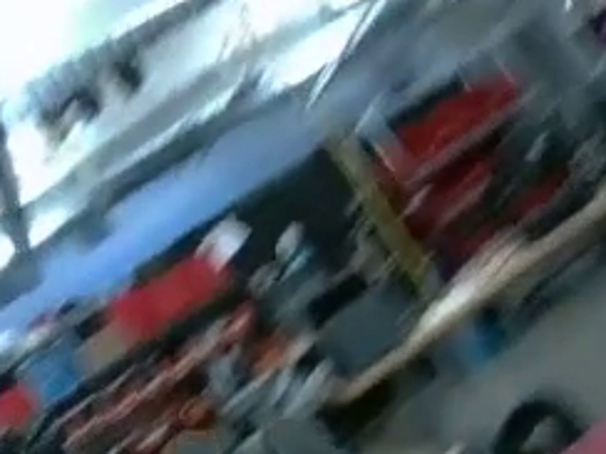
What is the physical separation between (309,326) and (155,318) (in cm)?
52.1

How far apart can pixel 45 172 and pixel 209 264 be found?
144.8cm

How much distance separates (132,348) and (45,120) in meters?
1.487

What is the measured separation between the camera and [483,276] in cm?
288.7

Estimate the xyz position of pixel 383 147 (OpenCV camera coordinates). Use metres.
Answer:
(0.315, -0.320, 3.487)

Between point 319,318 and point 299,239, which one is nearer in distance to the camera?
point 319,318

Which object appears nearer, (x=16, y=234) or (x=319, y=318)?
(x=319, y=318)

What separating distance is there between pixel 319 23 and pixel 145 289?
2014mm

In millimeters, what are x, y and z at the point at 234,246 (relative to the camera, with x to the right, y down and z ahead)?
(-245, 71, 2838)

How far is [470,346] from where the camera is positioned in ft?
12.732

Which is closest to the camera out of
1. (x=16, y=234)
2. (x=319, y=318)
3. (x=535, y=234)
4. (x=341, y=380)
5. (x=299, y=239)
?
(x=341, y=380)

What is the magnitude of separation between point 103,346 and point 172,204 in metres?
1.481

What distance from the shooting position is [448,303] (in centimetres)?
269.8

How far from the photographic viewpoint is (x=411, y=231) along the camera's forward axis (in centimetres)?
317.3

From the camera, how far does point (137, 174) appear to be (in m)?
4.021

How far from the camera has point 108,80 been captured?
12.134 feet

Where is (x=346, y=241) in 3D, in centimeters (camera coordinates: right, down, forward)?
(14.5, 5.8, 298.6)

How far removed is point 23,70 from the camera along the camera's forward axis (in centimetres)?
342.5

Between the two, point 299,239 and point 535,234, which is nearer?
point 299,239

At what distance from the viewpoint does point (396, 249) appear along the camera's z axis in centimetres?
299.4

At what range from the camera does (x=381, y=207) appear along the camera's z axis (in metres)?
3.081

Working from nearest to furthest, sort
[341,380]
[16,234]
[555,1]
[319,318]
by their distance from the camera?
1. [341,380]
2. [319,318]
3. [16,234]
4. [555,1]

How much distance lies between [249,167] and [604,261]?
1734 millimetres
